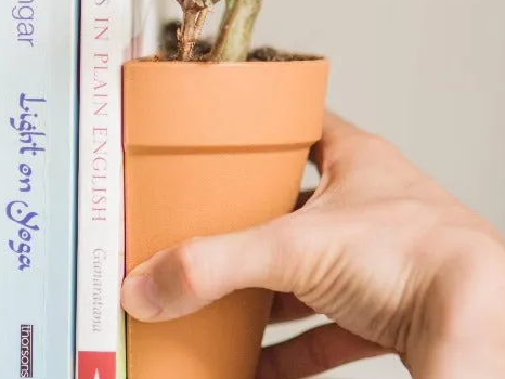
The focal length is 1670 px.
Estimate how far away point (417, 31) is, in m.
0.74
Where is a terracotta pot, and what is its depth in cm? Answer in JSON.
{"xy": [210, 192], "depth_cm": 56.3}
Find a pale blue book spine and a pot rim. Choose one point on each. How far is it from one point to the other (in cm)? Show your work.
Pale blue book spine: pixel (29, 103), depth ≈ 55.5 cm
Pot rim: pixel (231, 63), depth ≈ 55.7 cm
Difference across the image ≈ 6.8 cm
Depth difference = 55.7 − 55.5 = 0.2 cm
Distance = √(difference across the image² + depth difference²) = √(6.8² + 0.2²) = 6.8 cm
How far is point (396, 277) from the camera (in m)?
0.55
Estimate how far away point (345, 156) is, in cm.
60.5
